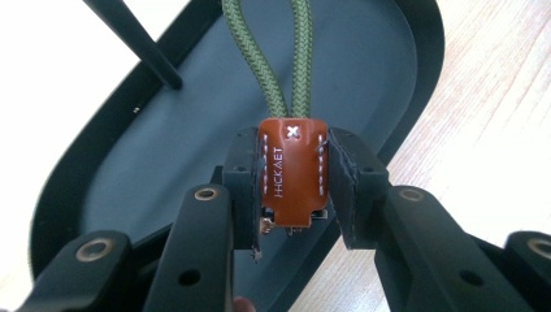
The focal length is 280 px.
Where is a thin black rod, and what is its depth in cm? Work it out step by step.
Pixel: (133, 38)
Opposite edges: (128, 47), (145, 31)
Size in pixels = √((145 - 128)² + (47 - 31)²) = 23 px
True size ≈ 1.1 cm
Depth = focal length × true size / size in pixels = 280 × 1.1 / 23 = 13.4 cm
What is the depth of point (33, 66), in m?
0.19
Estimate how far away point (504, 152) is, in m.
0.19
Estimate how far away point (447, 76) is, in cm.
19.9
